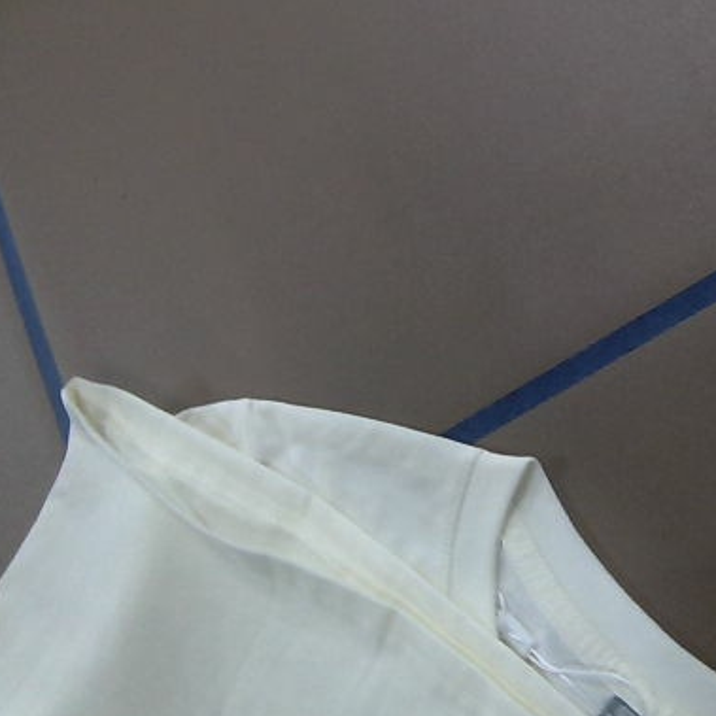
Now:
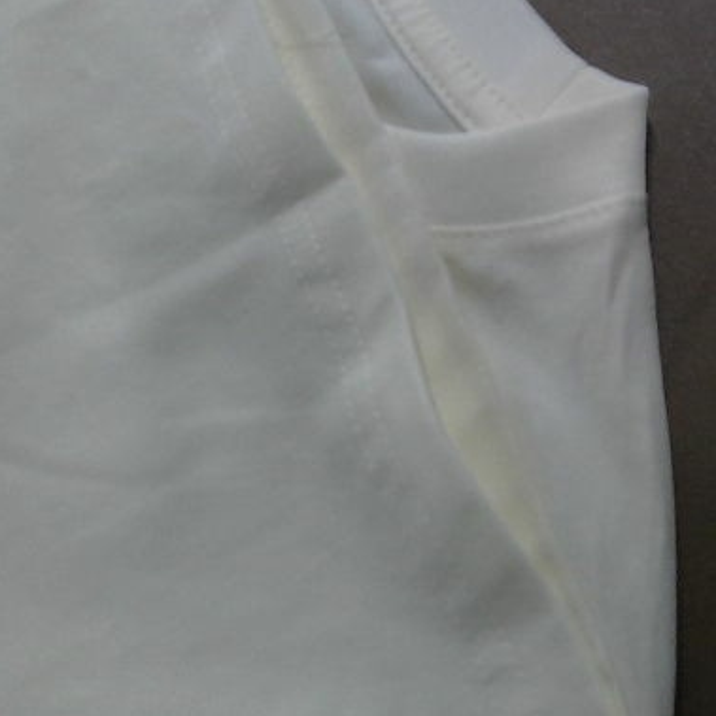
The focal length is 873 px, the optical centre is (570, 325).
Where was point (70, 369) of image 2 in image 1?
out of view
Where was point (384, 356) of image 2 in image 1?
out of view
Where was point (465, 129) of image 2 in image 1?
out of view
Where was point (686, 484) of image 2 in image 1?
out of view
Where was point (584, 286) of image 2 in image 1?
out of view
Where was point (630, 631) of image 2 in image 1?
out of view
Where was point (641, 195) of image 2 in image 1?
out of view
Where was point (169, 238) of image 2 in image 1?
out of view
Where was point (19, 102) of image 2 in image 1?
out of view
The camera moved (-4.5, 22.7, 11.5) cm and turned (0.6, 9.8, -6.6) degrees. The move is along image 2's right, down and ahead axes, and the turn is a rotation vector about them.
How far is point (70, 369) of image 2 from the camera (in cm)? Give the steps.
In image 1: out of view, so can't triangulate
Estimated depth: about 18.6 cm
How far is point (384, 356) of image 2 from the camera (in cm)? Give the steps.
In image 1: out of view, so can't triangulate
Estimated depth: about 17.6 cm
